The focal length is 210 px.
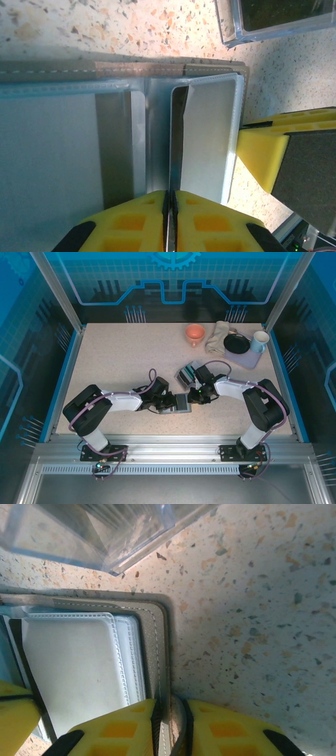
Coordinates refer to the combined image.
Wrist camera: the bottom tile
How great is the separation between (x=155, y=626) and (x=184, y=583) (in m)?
0.020

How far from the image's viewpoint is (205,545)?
0.065 m

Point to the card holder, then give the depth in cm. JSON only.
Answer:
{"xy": [153, 624], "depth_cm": 8.0}

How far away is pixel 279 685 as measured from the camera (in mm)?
70

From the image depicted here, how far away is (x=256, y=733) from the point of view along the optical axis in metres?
0.060

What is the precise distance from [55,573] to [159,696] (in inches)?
2.97

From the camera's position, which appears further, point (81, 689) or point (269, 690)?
point (81, 689)

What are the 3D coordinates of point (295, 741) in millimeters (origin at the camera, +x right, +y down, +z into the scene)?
(47, 41, 75)

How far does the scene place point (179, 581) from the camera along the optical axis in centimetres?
7.2

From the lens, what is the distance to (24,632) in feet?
0.371

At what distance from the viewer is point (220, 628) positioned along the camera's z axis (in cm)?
7.2

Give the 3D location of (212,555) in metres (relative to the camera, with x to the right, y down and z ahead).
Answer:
(0.014, -0.024, 0.065)

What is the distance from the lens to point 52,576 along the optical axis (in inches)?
3.89

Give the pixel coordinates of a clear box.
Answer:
[141, 548]

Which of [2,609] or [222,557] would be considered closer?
[222,557]

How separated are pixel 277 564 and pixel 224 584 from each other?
0.016 m

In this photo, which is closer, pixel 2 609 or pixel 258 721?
pixel 258 721

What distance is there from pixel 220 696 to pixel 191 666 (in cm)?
1.7

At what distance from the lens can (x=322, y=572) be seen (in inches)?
2.15
